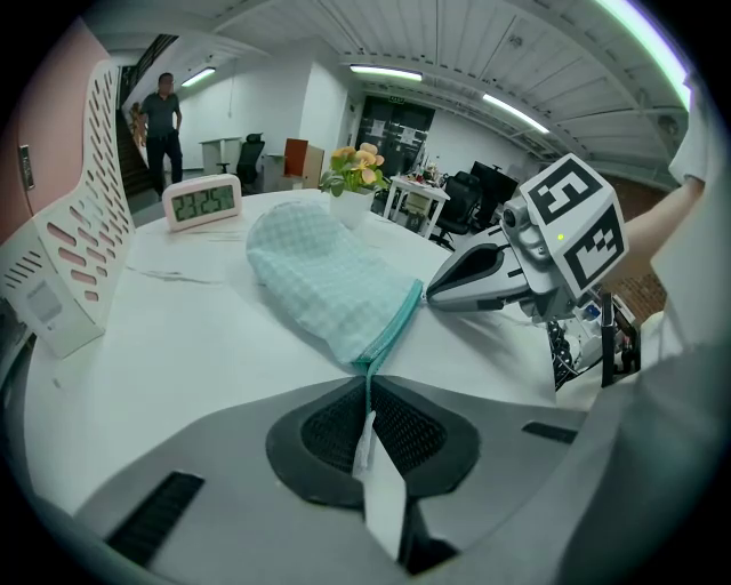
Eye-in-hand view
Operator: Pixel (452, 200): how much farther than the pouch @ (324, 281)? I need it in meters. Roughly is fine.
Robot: about 1.83 m
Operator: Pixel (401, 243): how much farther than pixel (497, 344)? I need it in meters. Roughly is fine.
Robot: about 0.14 m
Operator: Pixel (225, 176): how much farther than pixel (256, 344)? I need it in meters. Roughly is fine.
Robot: about 0.10 m
